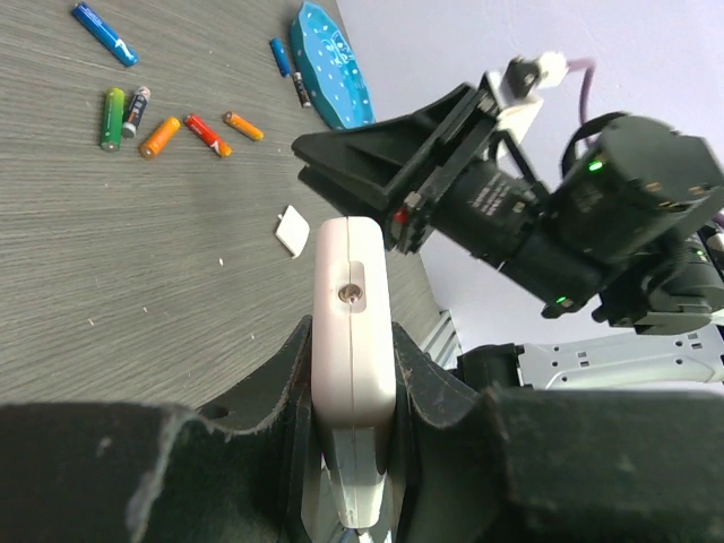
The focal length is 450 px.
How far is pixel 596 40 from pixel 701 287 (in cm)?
59.5

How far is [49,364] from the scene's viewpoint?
20.8 cm

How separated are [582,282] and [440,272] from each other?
0.58 metres

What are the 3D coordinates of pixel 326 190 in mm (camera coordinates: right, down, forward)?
(-26, -60, 319)

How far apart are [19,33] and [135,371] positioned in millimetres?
196

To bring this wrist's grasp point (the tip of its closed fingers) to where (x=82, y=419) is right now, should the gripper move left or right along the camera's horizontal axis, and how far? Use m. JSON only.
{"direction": "left", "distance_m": 0.018}

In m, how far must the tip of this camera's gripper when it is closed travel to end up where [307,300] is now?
0.28

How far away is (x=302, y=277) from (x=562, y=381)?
0.30 m

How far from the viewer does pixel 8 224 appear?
20.9 cm

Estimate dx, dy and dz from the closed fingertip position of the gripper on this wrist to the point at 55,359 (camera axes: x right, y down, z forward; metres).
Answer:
(-0.145, 0.023, 0.062)

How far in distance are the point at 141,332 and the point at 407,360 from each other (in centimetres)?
20.7

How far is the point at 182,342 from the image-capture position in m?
0.28

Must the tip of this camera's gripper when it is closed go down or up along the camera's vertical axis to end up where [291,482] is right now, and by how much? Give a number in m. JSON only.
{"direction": "down", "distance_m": 0.019}

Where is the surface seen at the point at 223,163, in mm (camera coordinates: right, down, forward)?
(-117, -92, 371)

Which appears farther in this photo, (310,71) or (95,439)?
(310,71)

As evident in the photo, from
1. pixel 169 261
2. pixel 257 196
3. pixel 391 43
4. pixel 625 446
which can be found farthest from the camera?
pixel 391 43

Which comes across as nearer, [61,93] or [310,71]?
[61,93]

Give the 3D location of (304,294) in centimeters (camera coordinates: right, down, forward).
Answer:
(-5.6, 2.0, 42.6)

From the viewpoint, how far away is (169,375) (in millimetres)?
266

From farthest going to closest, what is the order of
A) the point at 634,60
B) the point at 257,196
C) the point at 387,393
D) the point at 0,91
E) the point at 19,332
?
the point at 634,60 → the point at 257,196 → the point at 0,91 → the point at 19,332 → the point at 387,393

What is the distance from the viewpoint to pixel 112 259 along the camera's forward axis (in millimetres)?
254

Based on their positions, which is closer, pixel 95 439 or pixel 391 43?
pixel 95 439

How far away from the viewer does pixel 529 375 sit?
0.49 metres

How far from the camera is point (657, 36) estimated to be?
0.66 m

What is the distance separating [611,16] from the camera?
2.225ft

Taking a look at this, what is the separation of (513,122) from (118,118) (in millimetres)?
264

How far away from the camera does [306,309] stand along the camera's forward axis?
0.42m
